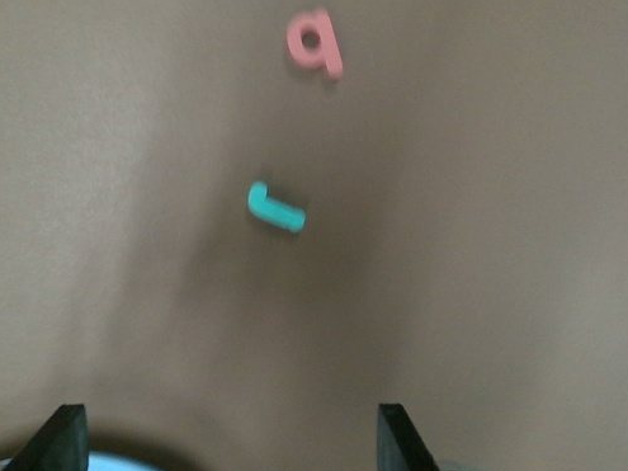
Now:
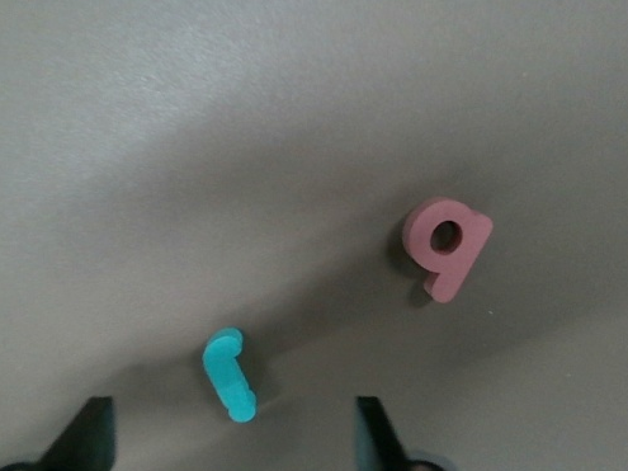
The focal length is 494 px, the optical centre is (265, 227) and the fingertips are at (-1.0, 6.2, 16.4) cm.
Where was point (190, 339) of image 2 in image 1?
[237, 208]
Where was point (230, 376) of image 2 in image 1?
[274, 208]
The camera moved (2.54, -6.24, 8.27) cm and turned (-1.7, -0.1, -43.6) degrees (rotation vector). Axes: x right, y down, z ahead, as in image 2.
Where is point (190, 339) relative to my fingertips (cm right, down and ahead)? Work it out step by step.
Same point in image 1: (237, 208)
Lens distortion: small
With the camera's turn undone = (237, 208) rotated by (1.7, 0.1, 43.6) degrees = (264, 181)
Parallax in y = 181 - 339 = -158 px
Pixels from centre = 181 - 227 = -46 px
Depth = (focal length * move down - pixels from centre * move ahead) / parallax = (494 * (-6.24) - (-46) * 8.27) / (-158) = (-3082.56 - (-380.42)) / (-158) = -2702.14 / (-158) = 17.1 cm
Right of the camera = (x - centre x) * depth / focal length = (190 - 265) * 17.1 / 494 = -2.6 cm
Down from the camera = (y - centre y) * depth / focal length = (339 - 227) * 17.1 / 494 = 3.9 cm
From the fingertips = (right, down, depth) - fingertips = (-2.6, 3.9, 17.1) - (-1.0, 6.2, 16.4) = (-1.6, -2.3, 0.7) cm
Between the fingers? no
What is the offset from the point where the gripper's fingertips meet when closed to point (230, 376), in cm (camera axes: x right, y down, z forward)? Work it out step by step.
Same point in image 1: (274, 208)
Lens distortion: small
With the camera's turn undone = (274, 208) rotated by (1.7, 0.1, 43.6) degrees = (291, 206)
Parallax in y = 206 - 376 = -170 px
Pixels from centre = 206 - 227 = -21 px
Depth = (focal length * move down - pixels from centre * move ahead) / parallax = (494 * (-6.24) - (-21) * 8.27) / (-170) = (-3082.56 - (-173.67)) / (-170) = -2908.89 / (-170) = 17.1 cm
Right of the camera = (x - centre x) * depth / focal length = (230 - 265) * 17.1 / 494 = -1.2 cm
Down from the camera = (y - centre y) * depth / focal length = (376 - 227) * 17.1 / 494 = 5.2 cm
From the fingertips = (right, down, depth) - fingertips = (-1.2, 5.2, 17.1) - (-1.0, 6.2, 16.4) = (-0.2, -1.0, 0.7) cm
Between the fingers? maybe
